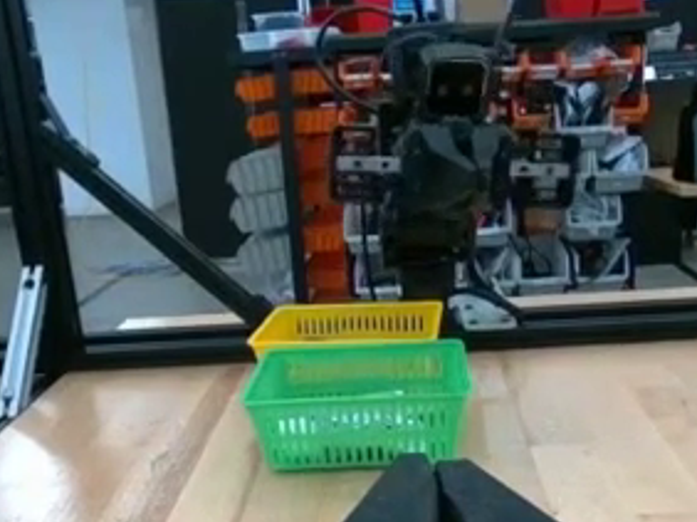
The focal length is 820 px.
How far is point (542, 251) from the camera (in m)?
2.486
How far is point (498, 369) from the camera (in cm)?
70.4
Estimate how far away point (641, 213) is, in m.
2.673
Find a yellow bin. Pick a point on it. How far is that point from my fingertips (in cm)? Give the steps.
Where the fingertips would meet: pixel (427, 491), depth ≈ 10.9 cm
Yellow bin: pixel (384, 320), depth ≈ 71.3 cm
Forward = object depth - fingertip depth = 71.3 - 10.9 = 60.4 cm
Right of the fingertips ≈ 2.1 cm
Down from the fingertips ≈ -4.6 cm
Straight-line distance = sqrt(forward^2 + right^2 + down^2) = sqrt(60.4^2 + 2.1^2 + (-4.6)^2) = 60.6 cm
